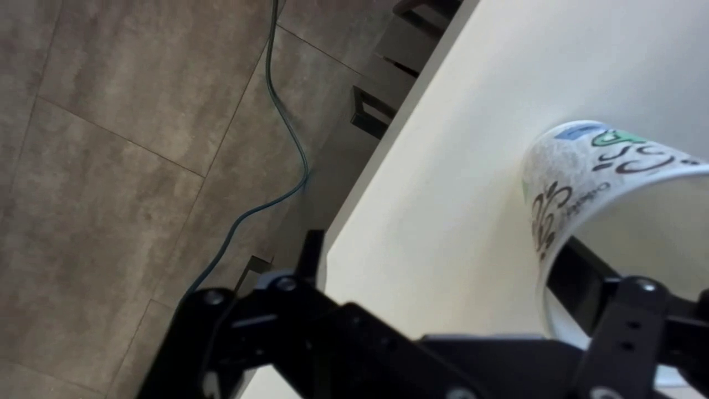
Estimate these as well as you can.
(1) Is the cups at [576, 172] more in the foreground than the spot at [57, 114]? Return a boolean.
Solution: true
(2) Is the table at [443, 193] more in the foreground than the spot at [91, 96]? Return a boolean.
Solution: true
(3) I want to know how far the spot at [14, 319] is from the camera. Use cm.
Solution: Around 132.5 cm.
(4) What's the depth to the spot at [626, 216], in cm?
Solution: Approximately 24.3 cm.
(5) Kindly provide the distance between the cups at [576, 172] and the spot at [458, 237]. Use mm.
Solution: Around 99 mm, point to point.
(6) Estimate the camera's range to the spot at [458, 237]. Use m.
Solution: Depth: 0.260 m.
